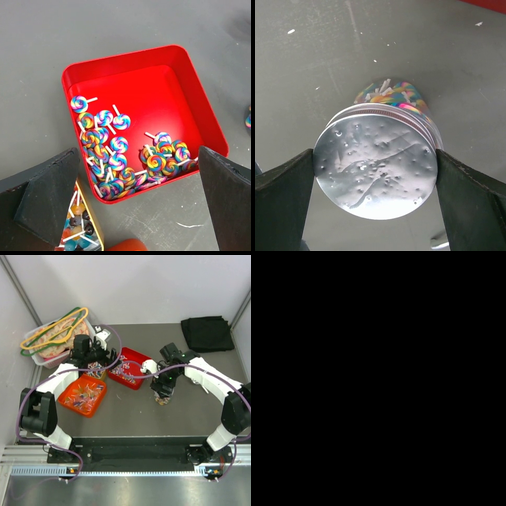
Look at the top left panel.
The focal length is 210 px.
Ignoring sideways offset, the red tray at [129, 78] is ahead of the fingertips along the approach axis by 193 mm.
